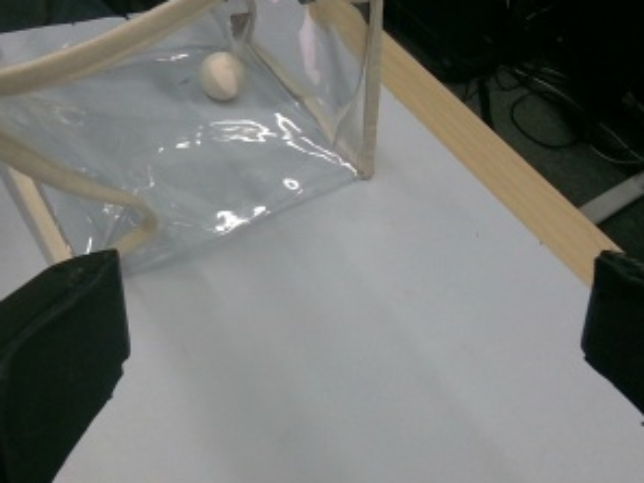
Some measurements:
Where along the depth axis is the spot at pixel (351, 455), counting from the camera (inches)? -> 10.8 in
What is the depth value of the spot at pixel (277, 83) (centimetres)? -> 44.9 cm
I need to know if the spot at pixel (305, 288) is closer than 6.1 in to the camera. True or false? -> False
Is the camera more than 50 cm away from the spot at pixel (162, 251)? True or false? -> False
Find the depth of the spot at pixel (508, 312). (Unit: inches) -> 14.0 in
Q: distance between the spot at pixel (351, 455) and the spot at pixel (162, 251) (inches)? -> 7.0 in
